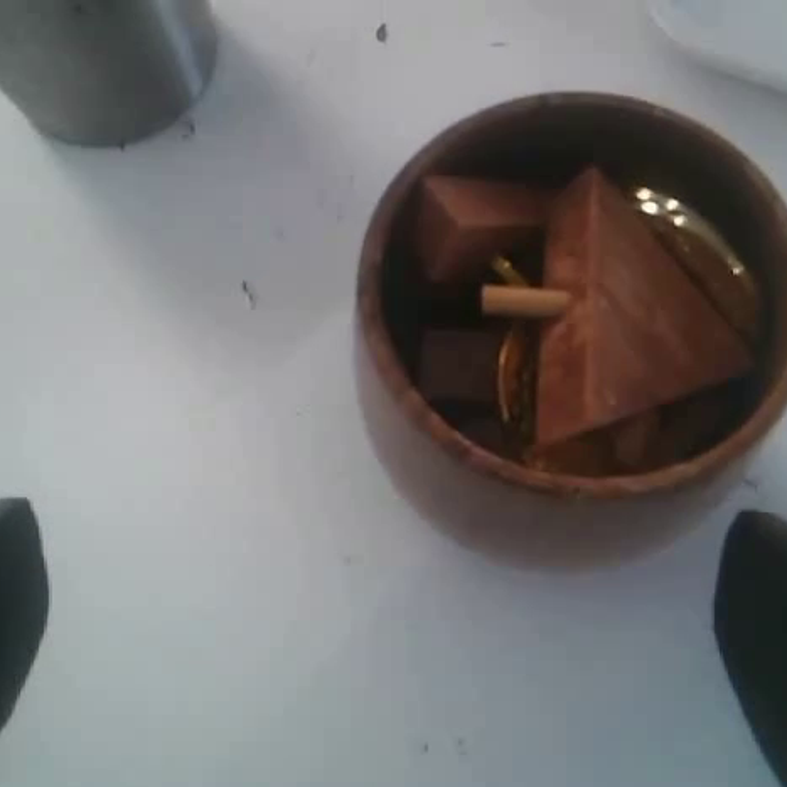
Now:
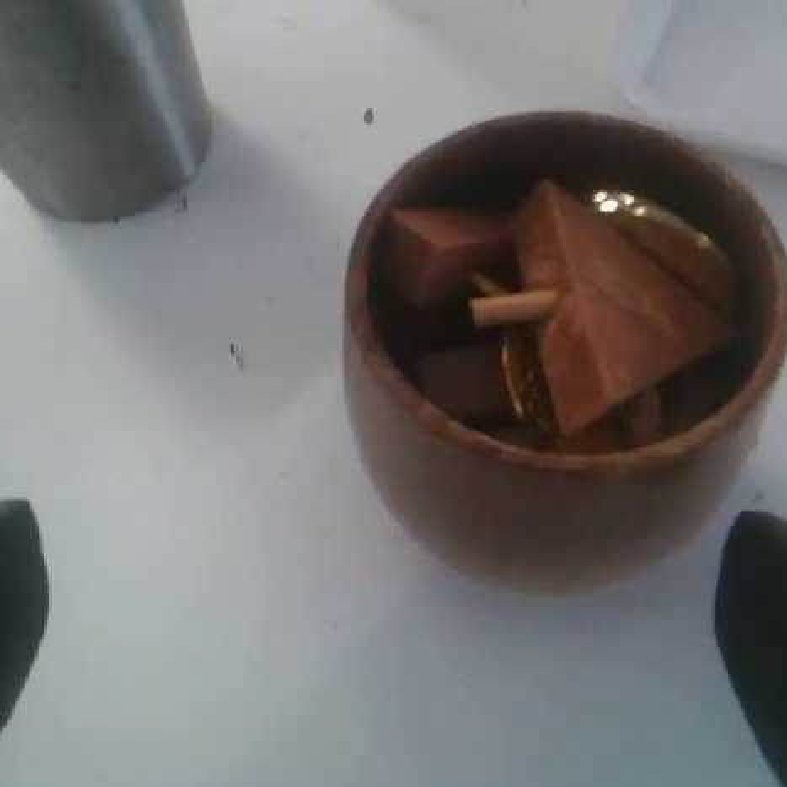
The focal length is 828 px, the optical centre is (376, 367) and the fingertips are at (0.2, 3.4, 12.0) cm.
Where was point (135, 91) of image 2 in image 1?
[139, 13]
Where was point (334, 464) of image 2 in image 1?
[348, 409]
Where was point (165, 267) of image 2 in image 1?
[174, 196]
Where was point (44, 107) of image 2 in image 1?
[46, 29]
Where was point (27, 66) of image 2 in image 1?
out of view
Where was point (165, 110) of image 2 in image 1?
[170, 28]
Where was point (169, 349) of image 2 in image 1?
[181, 284]
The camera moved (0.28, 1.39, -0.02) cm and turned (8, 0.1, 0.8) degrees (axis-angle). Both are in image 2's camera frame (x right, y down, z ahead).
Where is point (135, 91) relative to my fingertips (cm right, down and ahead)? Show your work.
In image 1: (139, 13)
Lens distortion: small
Without the rotation = (139, 13) rotated by (-8, -0.1, -0.8) degrees = (145, 146)
Disparity in y = 146 − 91 = 55 px
Pixels from centre = 146 − 367 = -221 px
Depth = (focal length × move down − pixels from centre × move ahead) ÷ disparity = (828 × 1.39 − (-221) × (-0.02)) ÷ 55 = (1150.92 − 4.42) ÷ 55 = 1146.5 ÷ 55 = 20.8 cm
Right of the camera = (x − centre x) × depth ÷ focal length = (135 − 376) × 20.8 ÷ 828 = -6.1 cm
Down from the camera = (y − centre y) × depth ÷ focal length = (91 − 367) × 20.8 ÷ 828 = -6.9 cm
Offset = (right, down, depth) − fingertips = (-6.1, -6.9, 20.8) − (0.2, 3.4, 12.0) = (-6.3, -10.3, 8.8) cm
Would closing now pinch that exact spot? no
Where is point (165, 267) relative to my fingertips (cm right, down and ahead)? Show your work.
In image 1: (174, 196)
Lens distortion: small
Without the rotation = (174, 196) rotated by (-8, -0.1, -0.8) degrees = (175, 317)
Disparity in y = 317 − 267 = 50 px
Pixels from centre = 317 − 367 = -50 px
Depth = (focal length × move down − pixels from centre × move ahead) ÷ disparity = (828 × 1.39 − (-50) × (-0.02)) ÷ 50 = (1150.92 − 1) ÷ 50 = 1149.92 ÷ 50 = 23.0 cm
Right of the camera = (x − centre x) × depth ÷ focal length = (165 − 376) × 23.0 ÷ 828 = -5.9 cm
Down from the camera = (y − centre y) × depth ÷ focal length = (267 − 367) × 23.0 ÷ 828 = -2.8 cm
Offset = (right, down, depth) − fingertips = (-5.9, -2.8, 23.0) − (0.2, 3.4, 12.0) = (-6.1, -6.2, 11.0) cm
Would closing now pinch that exact spot? no
